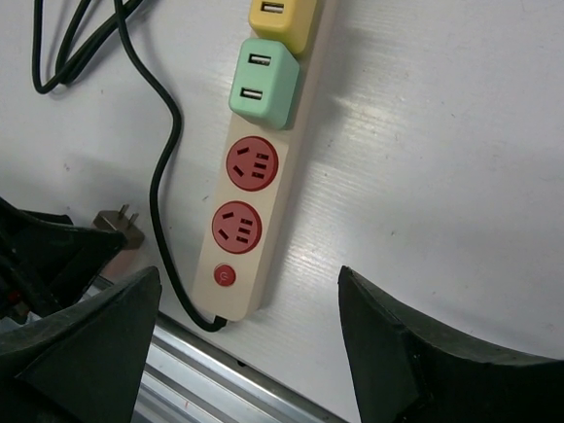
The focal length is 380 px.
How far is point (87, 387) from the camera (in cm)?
8.9
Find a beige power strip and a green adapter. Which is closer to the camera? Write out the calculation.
Beige power strip: pixel (229, 280), depth: about 26.9 cm
Green adapter: pixel (264, 86), depth: about 20.1 cm
Depths: 20.1 < 26.9
Closer to the camera: green adapter
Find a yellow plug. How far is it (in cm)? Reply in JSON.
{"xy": [284, 19], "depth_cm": 19.5}
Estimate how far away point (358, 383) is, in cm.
11.5
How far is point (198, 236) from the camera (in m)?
0.315
